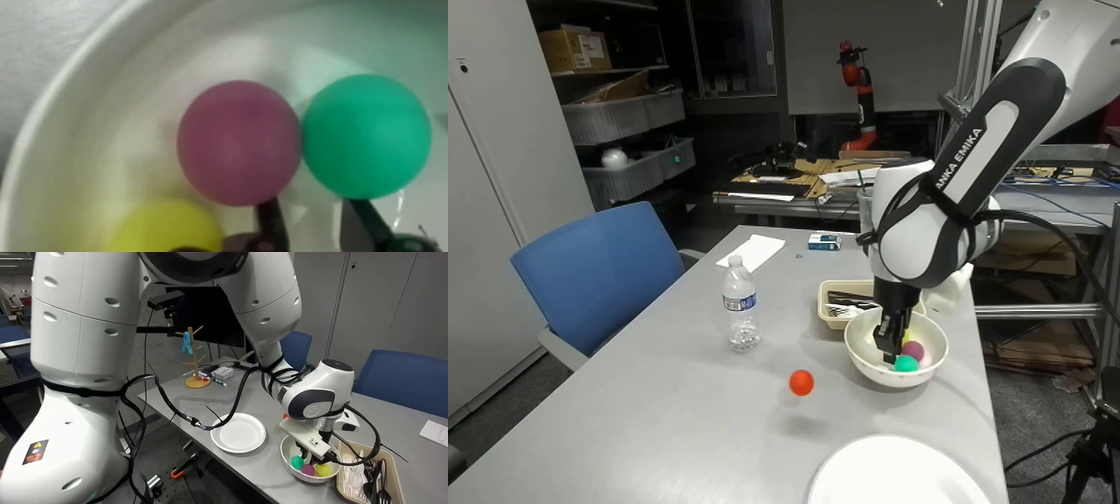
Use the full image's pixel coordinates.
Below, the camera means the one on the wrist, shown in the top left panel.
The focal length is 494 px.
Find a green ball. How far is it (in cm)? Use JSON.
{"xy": [366, 138], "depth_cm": 14.4}
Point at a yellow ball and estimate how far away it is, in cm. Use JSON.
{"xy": [163, 233], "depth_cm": 15.6}
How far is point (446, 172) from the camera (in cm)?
17.5
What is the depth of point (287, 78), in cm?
16.9
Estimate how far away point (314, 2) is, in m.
0.149
